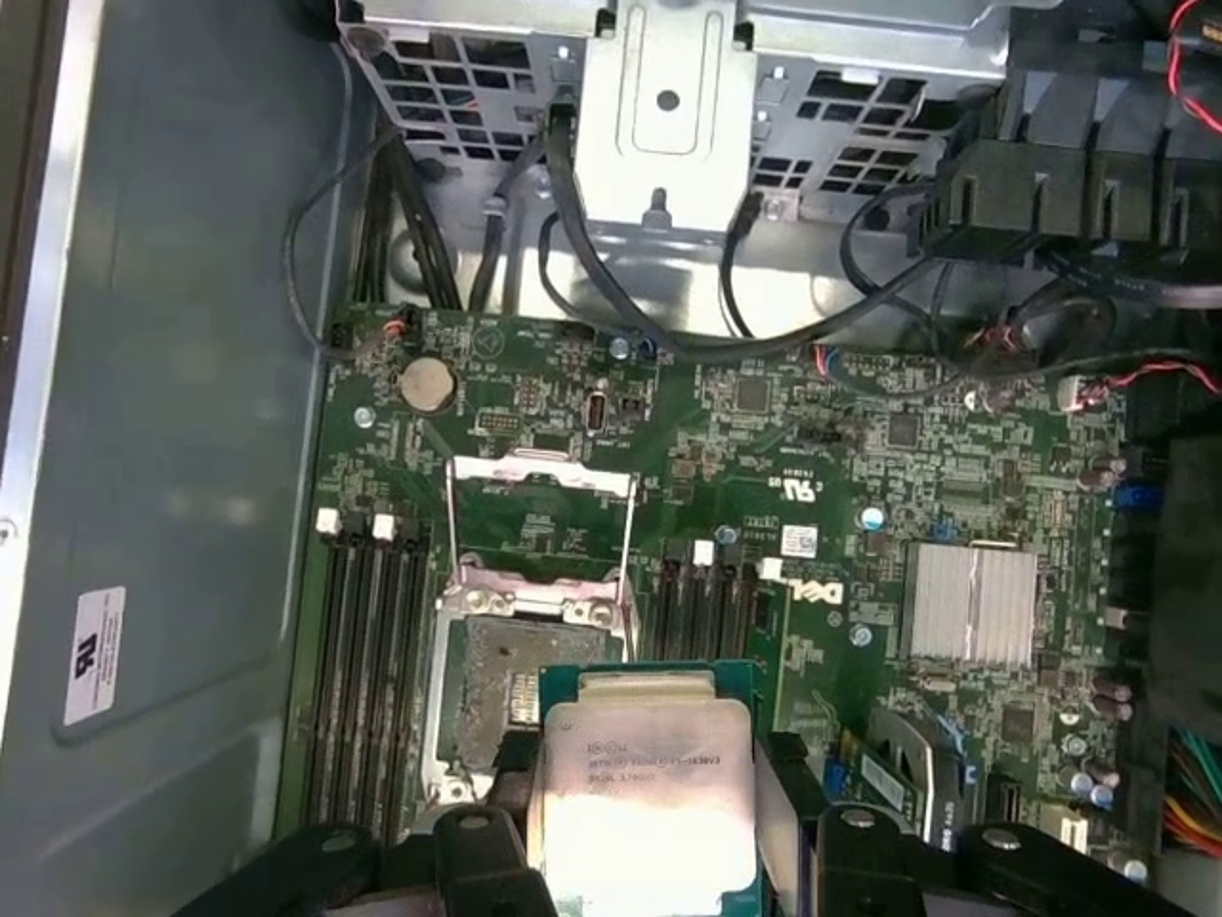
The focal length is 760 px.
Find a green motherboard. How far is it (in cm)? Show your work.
Pixel: (799, 507)
Opposite edges: (305, 571), (1103, 588)
Span in pixels = √((1103 − 305)² + (588 − 571)²) = 798 px
Actual span ≈ 30.0 cm
Depth = focal length × actual span ÷ span in pixels = 760 × 30.0 ÷ 798 = 28.6 cm
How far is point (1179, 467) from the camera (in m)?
0.256
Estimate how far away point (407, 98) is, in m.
0.257
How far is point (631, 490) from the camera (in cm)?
28.4
